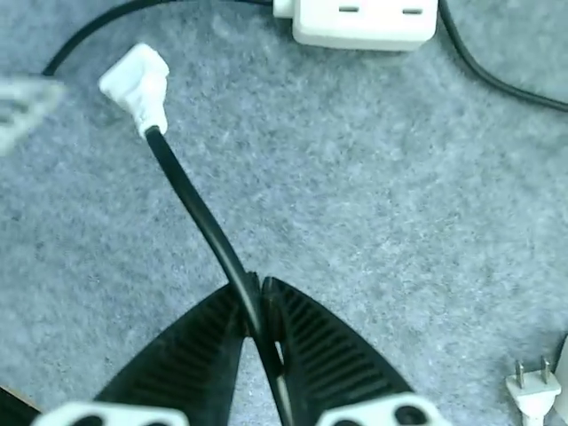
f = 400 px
If you stretched a string from the spot at 453,21 straight to the white outlet socket at pixel 364,18, how long would it be in cm? Digits only. -> 4.3
Is the small white two-prong plug at pixel 135,84 nearer to the camera than the spot at 37,170, or the other way round? -> small white two-prong plug at pixel 135,84
Tell me if the white outlet socket at pixel 364,18 is beyond 18 cm from the camera. Write 1 for yes and 0 for no. -> 0
what depth is the spot at 82,69 at
Give it in cm. Digits only. -> 15.9
Who's farther from the camera here, the spot at 453,21 or the spot at 495,277? -> spot at 495,277
closer to camera: the spot at 254,323 or the spot at 184,301? -> spot at 254,323
Taking depth into account, what's the distance between the small white two-prong plug at pixel 135,84 and the spot at 165,220 in cm? Digits only. -> 6.5
